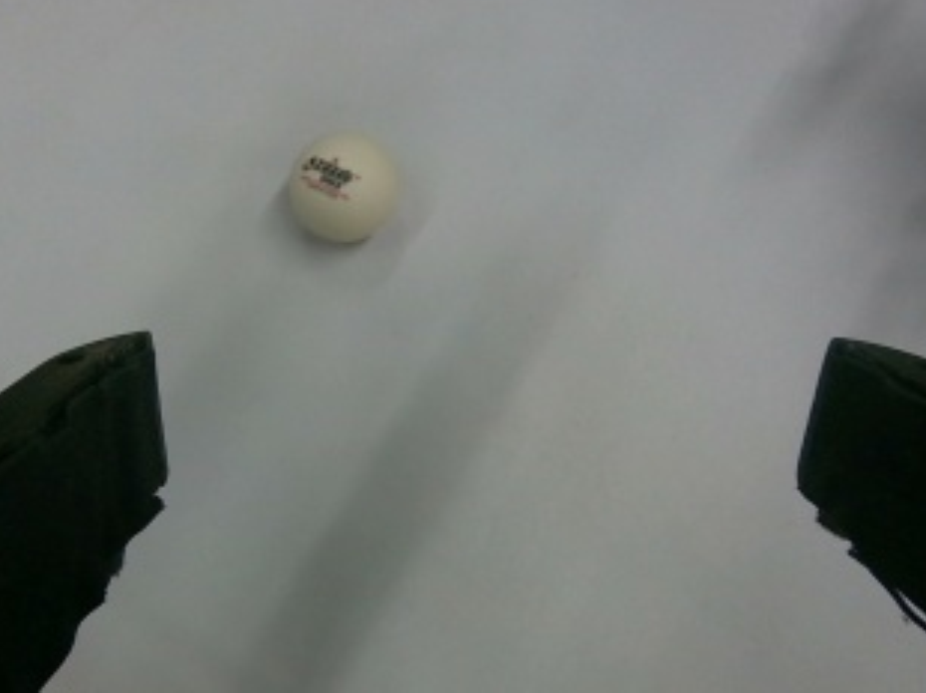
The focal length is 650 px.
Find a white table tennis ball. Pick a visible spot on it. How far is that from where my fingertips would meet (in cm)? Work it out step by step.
Where the fingertips would meet: pixel (476, 378), depth ≈ 11.4 cm
White table tennis ball: pixel (345, 177), depth ≈ 22.3 cm
Forward = object depth - fingertip depth = 22.3 - 11.4 = 10.9 cm
Right of the fingertips ≈ -3.6 cm
Down from the fingertips ≈ -6.2 cm
Total distance = √(forward² + right² + down²) = √(10.9² + (-3.6)² + (-6.2)²) = 13.0 cm
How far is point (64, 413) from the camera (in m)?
0.070
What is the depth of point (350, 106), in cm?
27.1
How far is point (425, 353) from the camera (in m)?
0.247
